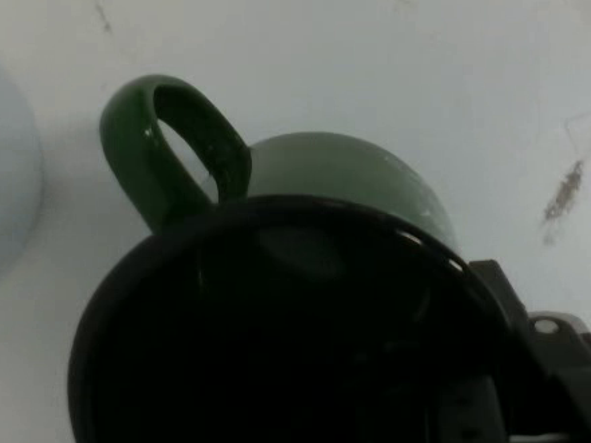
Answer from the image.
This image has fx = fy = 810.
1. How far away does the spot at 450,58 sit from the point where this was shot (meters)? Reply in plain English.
I'd estimate 0.260 m.
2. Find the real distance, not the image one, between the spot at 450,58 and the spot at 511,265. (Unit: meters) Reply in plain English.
Around 0.070 m, point to point.
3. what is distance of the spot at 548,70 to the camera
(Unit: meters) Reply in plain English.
0.257 m.
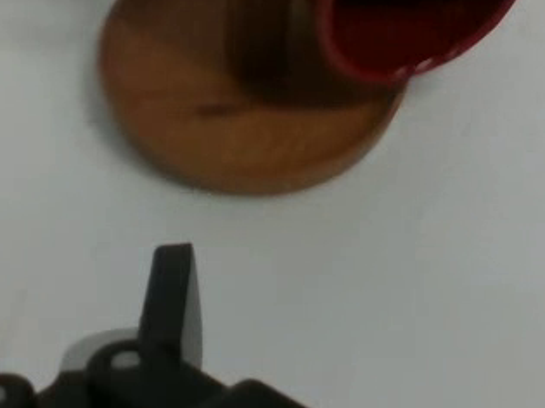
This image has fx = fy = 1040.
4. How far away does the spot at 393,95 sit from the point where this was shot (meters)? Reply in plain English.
I'd estimate 0.476 m.
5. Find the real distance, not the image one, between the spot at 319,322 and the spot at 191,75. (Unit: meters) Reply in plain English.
Around 0.131 m, point to point.
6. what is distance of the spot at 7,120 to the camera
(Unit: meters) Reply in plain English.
0.475 m.
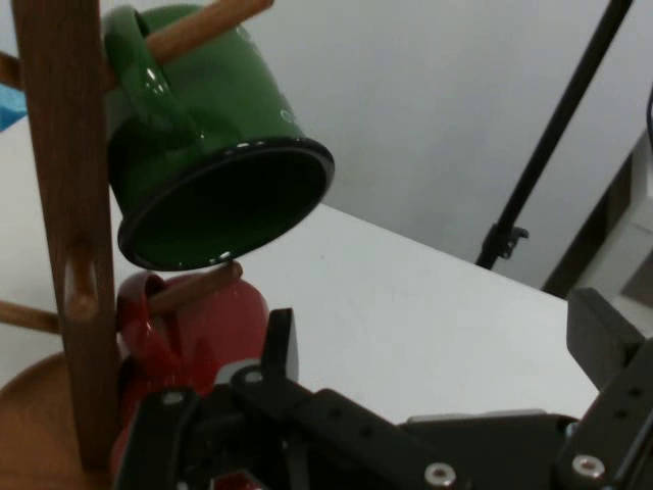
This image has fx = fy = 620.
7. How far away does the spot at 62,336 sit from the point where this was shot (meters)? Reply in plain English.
I'd estimate 0.275 m.
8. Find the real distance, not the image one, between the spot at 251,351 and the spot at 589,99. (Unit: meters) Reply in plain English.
Around 0.667 m, point to point.
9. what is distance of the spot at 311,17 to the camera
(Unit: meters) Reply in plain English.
0.826 m.
